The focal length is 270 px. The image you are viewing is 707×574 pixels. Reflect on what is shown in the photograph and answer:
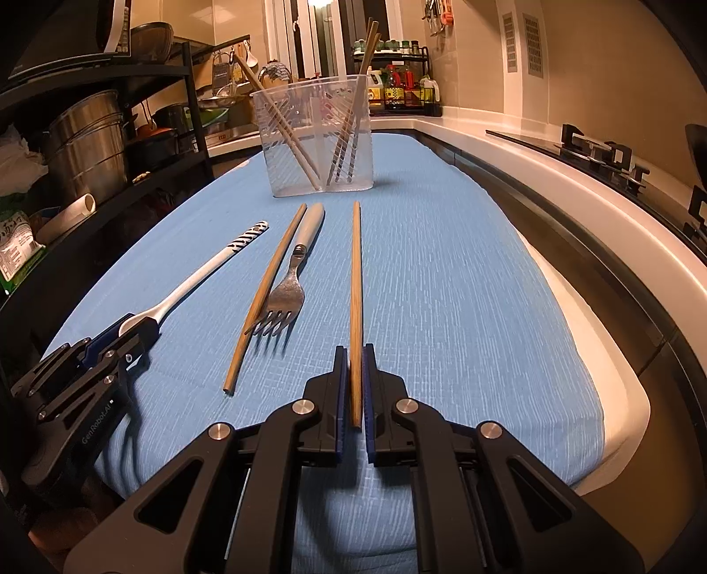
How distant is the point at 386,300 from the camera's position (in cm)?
16.6

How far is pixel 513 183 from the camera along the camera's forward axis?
0.333m

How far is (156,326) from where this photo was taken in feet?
0.503

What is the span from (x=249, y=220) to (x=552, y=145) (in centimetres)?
64.7

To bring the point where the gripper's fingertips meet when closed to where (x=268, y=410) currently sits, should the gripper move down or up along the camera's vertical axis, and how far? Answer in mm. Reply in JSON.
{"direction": "down", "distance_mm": 20}

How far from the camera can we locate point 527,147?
378 millimetres

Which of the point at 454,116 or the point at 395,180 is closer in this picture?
the point at 395,180

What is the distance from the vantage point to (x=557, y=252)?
0.237 metres

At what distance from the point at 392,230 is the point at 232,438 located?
0.697ft

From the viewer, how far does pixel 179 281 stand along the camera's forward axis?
0.208m

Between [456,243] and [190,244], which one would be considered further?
[190,244]

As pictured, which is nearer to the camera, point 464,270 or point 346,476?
point 346,476

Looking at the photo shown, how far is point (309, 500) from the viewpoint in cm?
8.0

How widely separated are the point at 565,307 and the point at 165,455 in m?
0.251

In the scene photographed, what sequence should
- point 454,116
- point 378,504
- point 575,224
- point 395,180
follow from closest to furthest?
point 378,504, point 575,224, point 395,180, point 454,116

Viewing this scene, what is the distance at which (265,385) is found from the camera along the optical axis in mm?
124

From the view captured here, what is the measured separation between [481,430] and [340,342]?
0.091m

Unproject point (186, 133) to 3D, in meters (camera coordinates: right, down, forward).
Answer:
(-0.661, -0.616, 0.790)

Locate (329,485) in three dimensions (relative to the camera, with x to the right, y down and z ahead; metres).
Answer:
(-0.009, 0.076, 0.085)

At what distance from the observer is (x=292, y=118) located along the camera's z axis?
289 millimetres

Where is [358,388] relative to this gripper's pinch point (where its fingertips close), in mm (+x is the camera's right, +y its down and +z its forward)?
(1, 8, -13)

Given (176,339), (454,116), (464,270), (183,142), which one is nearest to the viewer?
(176,339)

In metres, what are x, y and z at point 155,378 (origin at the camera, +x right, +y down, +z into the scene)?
(-0.121, 0.054, 0.126)

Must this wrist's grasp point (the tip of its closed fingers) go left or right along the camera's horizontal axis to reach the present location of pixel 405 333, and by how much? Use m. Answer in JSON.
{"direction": "right", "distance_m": 0.027}

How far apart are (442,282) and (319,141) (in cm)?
25.0

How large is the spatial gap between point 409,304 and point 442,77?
132.3 centimetres

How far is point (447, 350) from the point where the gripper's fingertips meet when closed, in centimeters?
4.8
